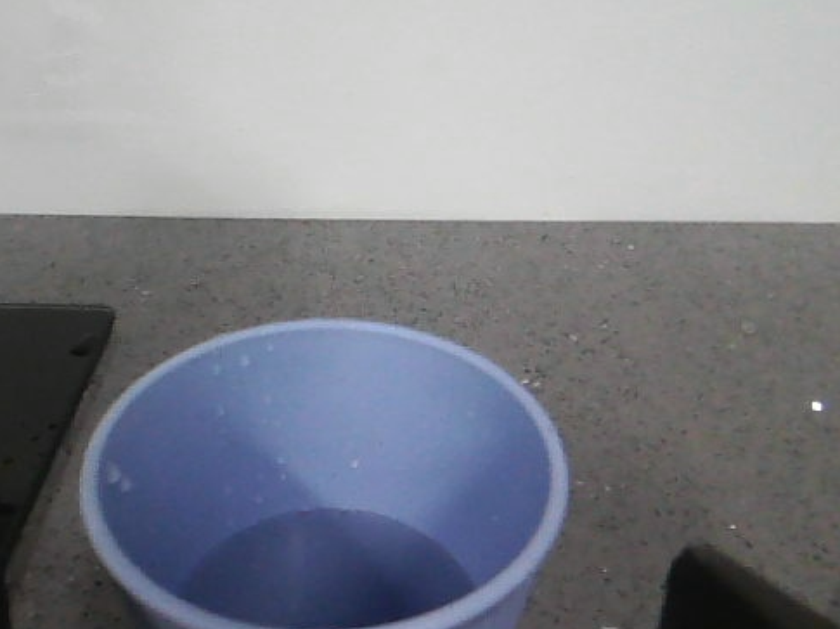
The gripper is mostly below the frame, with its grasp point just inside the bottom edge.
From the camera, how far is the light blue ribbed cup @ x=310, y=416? Approx. 194 millimeters
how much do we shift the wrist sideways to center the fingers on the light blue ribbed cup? Left by 8 millimeters
